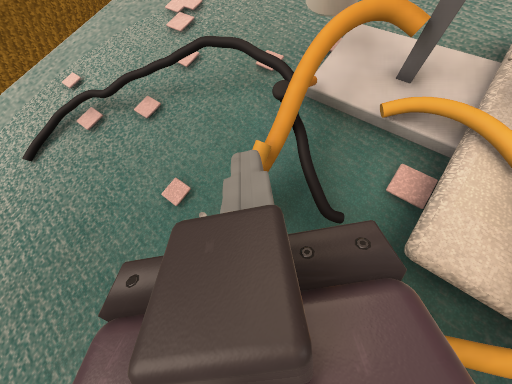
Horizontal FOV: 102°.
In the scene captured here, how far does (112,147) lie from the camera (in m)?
0.277

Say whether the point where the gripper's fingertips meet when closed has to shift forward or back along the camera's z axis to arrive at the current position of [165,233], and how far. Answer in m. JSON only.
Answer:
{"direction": "forward", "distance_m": 0.068}

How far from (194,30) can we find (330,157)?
30.8 cm

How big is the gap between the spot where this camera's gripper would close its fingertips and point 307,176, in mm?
53

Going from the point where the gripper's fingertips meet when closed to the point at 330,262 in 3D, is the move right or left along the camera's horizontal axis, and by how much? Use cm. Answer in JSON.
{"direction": "right", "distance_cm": 2.8}

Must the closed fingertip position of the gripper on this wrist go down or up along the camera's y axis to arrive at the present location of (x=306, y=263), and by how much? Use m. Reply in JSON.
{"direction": "down", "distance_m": 0.041}

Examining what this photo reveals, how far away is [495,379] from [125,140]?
42.4 cm

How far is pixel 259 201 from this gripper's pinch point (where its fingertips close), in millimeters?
59

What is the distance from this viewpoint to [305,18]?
30.8 cm

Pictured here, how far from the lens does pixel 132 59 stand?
1.095 ft

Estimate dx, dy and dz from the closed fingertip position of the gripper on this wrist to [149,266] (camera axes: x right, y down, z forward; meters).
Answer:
(-0.033, 0.046, -0.081)

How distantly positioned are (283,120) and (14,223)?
34.9cm

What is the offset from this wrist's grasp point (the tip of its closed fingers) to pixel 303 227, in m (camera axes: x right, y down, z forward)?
(0.053, 0.054, 0.049)

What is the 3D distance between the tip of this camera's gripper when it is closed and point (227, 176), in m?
0.085

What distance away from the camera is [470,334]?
0.527ft

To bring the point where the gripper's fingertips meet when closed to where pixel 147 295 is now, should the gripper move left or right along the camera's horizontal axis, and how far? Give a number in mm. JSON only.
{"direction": "left", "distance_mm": 30}

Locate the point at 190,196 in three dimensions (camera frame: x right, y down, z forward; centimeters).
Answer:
(-7.4, 0.5, 23.6)

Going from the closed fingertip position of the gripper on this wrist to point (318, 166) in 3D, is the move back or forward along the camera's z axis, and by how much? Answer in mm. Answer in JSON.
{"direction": "forward", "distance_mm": 69}

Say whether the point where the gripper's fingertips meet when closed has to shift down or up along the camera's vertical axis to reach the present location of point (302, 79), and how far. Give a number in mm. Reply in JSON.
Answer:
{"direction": "up", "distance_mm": 71}

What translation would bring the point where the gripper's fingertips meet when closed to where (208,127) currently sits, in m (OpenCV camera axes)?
(-0.055, -0.064, 0.108)
